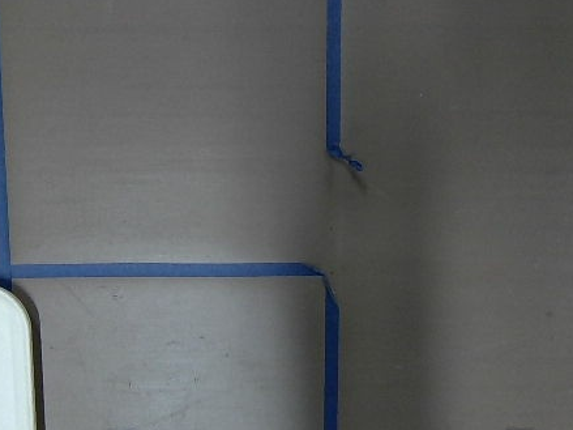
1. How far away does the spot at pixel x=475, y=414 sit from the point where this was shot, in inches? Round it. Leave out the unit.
18
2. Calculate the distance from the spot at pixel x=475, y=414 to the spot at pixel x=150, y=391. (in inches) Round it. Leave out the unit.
10
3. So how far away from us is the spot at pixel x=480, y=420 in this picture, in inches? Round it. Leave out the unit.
18
